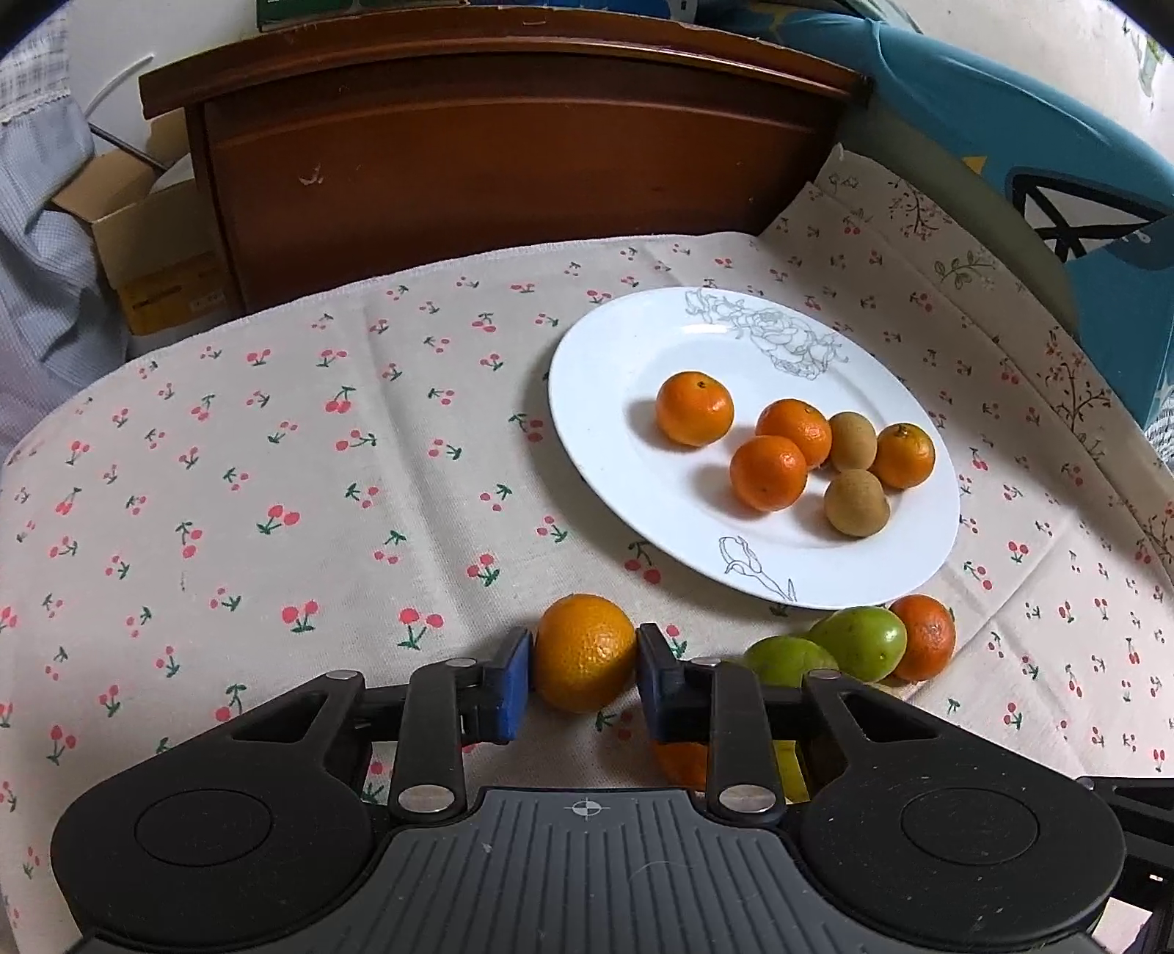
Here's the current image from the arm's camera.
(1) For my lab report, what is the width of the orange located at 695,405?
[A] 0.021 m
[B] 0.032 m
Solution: [B]
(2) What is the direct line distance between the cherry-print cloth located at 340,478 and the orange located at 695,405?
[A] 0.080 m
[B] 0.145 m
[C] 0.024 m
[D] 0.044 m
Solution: [B]
